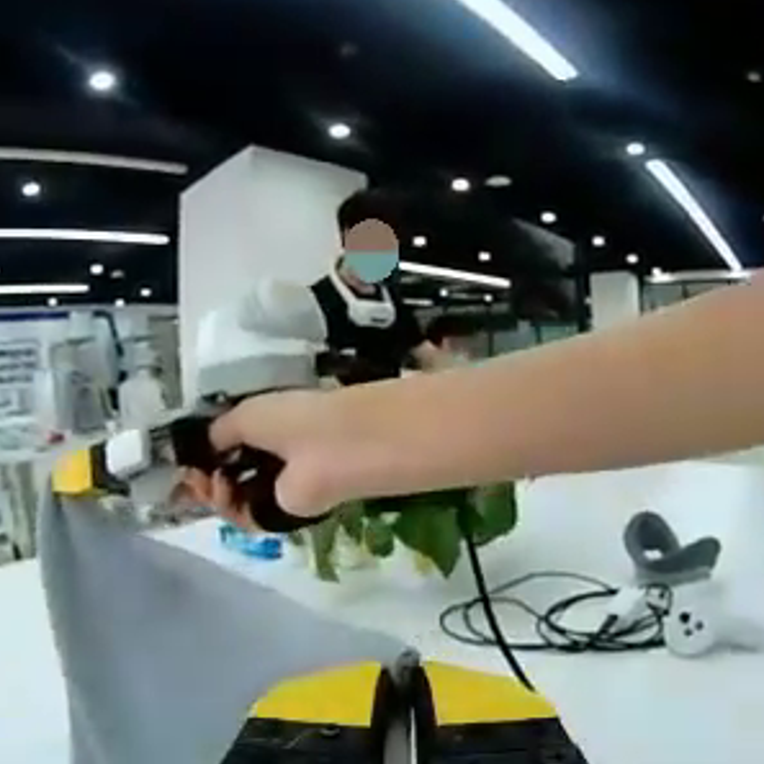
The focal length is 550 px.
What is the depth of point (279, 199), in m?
3.463
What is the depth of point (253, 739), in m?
0.076
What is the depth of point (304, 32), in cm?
248.6
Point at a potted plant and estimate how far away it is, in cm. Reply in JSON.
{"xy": [428, 526], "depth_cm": 71.5}
